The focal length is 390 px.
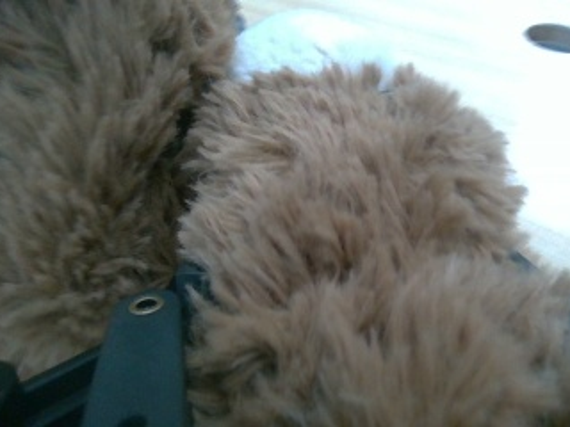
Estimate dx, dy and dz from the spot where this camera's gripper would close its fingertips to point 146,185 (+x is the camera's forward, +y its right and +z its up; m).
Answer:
(0.010, -0.058, 0.015)

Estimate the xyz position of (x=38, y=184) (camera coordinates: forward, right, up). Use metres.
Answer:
(0.110, -0.068, 0.008)

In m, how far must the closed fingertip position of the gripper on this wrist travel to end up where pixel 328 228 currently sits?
0.032

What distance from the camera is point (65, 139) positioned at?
112 millimetres

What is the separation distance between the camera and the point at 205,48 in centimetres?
12.5

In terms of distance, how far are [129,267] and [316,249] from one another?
0.067m

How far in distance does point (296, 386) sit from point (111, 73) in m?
0.100

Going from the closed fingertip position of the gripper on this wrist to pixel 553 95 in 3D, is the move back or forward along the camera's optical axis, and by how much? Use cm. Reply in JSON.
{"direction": "forward", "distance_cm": 13.9}

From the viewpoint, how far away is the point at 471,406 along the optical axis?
0.060 m

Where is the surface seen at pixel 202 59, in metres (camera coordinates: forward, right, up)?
(0.124, -0.026, 0.049)

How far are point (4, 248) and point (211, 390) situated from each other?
0.261 feet

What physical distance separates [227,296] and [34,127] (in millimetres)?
80

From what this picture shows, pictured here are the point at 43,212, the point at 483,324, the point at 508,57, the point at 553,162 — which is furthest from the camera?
the point at 508,57

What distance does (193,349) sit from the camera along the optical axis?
0.074m

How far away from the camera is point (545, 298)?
0.069m

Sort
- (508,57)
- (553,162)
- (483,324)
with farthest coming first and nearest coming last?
(508,57) > (553,162) > (483,324)

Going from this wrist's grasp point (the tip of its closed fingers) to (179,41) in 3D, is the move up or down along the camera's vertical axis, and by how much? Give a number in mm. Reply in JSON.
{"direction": "up", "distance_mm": 60}

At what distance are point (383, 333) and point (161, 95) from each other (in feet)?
0.305

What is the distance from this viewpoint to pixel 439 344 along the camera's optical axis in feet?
0.214

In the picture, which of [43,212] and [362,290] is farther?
[43,212]

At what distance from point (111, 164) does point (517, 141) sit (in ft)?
0.725

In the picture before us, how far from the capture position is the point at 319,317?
7.1 centimetres

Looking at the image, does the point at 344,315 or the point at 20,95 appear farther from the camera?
the point at 20,95

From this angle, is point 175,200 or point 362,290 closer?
point 362,290

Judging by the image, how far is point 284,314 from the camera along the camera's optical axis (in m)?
0.074

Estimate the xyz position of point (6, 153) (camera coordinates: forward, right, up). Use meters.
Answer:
(0.113, -0.078, 0.017)

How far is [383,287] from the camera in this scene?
0.238 ft
